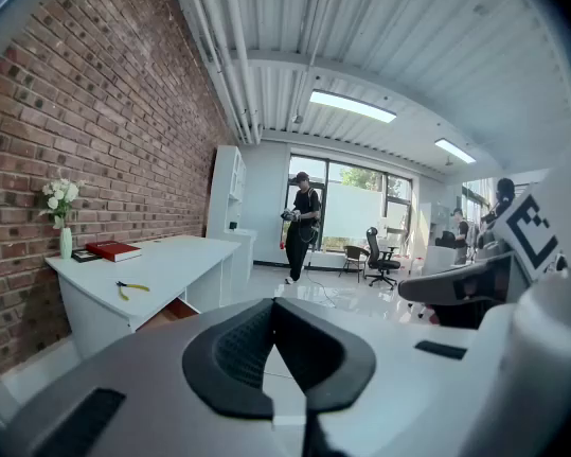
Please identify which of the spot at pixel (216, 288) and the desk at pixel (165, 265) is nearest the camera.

That's the desk at pixel (165, 265).

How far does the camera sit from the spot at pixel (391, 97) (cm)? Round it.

I'd estimate 164 centimetres.

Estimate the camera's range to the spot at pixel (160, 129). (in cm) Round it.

Estimated at 81 centimetres.

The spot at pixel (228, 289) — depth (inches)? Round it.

The spot at pixel (228, 289) sits about 55 inches away.

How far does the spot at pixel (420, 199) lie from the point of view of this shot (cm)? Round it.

Roughly 369 centimetres.

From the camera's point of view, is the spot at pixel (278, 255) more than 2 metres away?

Yes

